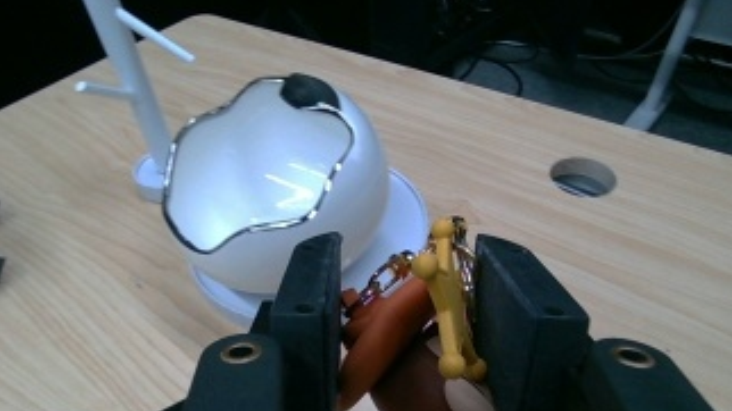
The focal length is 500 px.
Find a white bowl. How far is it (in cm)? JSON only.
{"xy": [289, 196], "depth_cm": 26.6}
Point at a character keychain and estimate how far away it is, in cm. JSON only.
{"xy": [412, 364], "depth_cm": 9.7}
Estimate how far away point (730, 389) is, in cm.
26.1
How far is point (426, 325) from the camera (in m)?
0.102
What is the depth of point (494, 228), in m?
0.353
